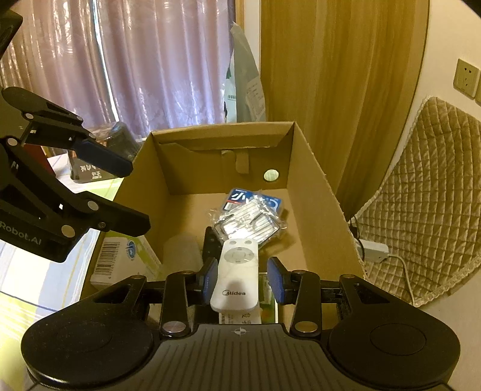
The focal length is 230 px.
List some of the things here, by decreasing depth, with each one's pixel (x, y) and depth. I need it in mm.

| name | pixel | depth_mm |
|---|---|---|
| purple curtain | [166, 61] | 1064 |
| white power strip | [375, 252] | 583 |
| clear plastic packet | [116, 136] | 393 |
| cardboard box | [178, 176] | 350 |
| clear plastic packet | [254, 219] | 290 |
| cardboard box | [121, 256] | 161 |

